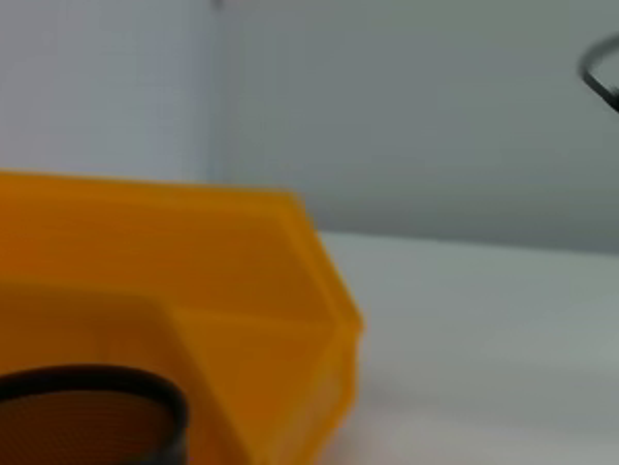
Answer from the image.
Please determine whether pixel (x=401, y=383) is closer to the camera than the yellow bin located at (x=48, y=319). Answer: Nope.
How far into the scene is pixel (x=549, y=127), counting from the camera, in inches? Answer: I'd say 36.0 inches.
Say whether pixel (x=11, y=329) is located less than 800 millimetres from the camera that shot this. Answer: Yep.
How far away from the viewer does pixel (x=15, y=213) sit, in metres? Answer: 0.613 metres.
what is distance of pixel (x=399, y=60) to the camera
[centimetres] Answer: Depth: 93.2 centimetres.
